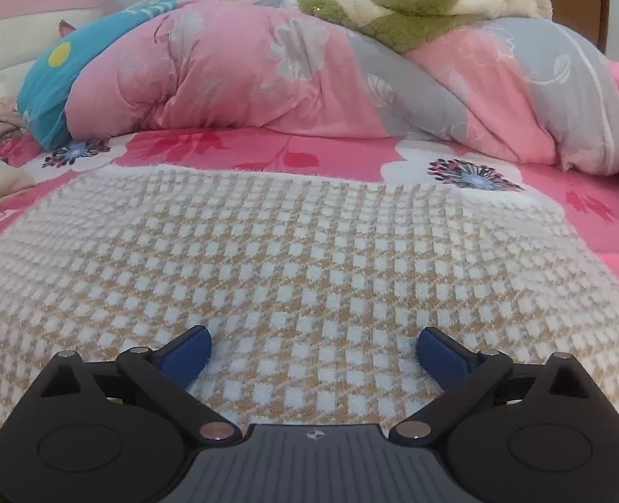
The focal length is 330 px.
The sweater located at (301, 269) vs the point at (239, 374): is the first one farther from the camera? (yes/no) yes
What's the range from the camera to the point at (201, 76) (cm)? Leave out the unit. 41.6
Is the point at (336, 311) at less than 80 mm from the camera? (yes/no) no
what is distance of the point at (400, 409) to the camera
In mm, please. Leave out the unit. 102
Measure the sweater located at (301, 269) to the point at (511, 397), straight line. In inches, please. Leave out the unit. 3.9
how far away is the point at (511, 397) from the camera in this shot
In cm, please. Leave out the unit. 7.2
